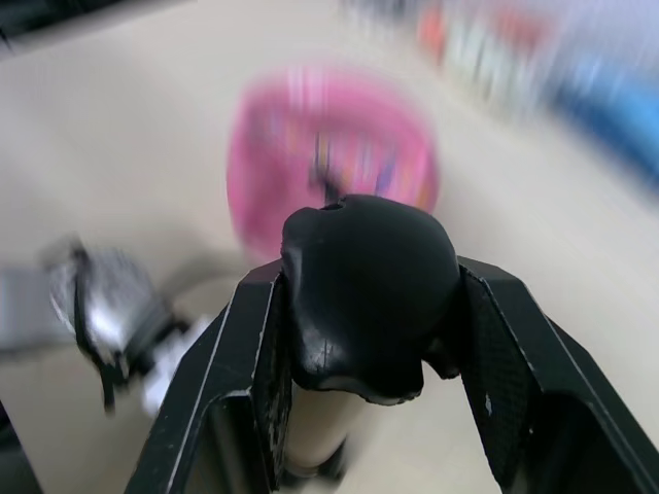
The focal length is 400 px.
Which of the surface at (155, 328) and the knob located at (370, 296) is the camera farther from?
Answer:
I'd go with the surface at (155, 328).
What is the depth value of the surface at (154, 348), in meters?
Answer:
Looks like 0.264 m.
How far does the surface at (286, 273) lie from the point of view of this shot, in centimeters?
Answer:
It's about 8.0 cm away.
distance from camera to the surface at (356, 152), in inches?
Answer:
The camera is 13.5 in from the surface at (356, 152).
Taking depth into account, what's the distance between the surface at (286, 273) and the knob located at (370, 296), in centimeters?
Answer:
About 1.8 cm, straight-line.
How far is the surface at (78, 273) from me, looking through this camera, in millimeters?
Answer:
264 mm or so.
